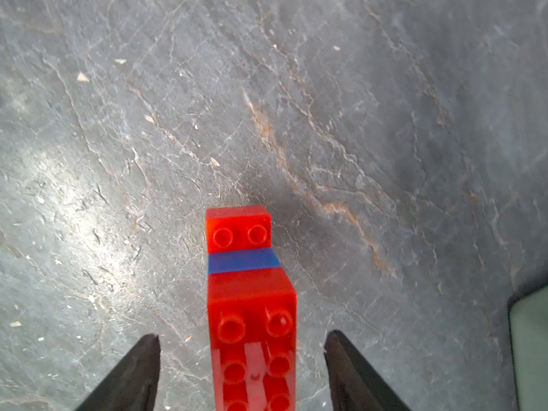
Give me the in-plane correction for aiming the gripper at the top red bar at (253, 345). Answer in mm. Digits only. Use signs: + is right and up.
+4, +10
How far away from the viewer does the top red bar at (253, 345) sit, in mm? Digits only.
87
